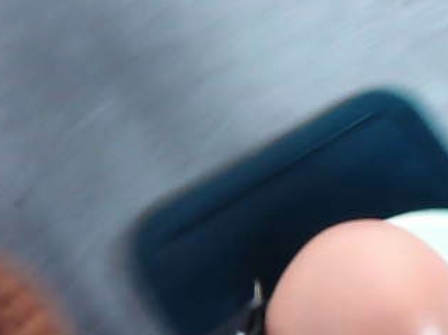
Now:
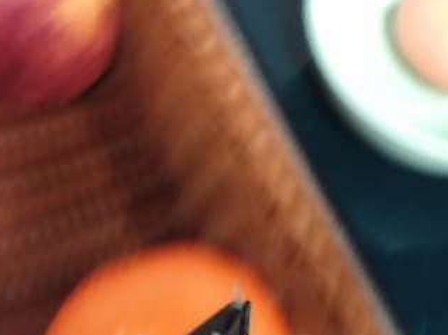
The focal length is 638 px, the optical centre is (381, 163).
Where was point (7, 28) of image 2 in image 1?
out of view
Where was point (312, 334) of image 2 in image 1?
out of view
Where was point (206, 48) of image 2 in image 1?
out of view
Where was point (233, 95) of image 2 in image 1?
out of view
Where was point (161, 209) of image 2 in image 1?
out of view
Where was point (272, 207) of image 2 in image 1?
out of view
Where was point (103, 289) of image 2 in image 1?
out of view
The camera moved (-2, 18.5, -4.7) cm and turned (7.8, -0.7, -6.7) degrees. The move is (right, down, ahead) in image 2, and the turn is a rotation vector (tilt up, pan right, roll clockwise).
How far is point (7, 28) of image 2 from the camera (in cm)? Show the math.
Match in image 1: out of view, so can't triangulate
Depth ≈ 21.8 cm
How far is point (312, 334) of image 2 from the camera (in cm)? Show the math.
Match in image 1: out of view, so can't triangulate
Depth ≈ 22.2 cm
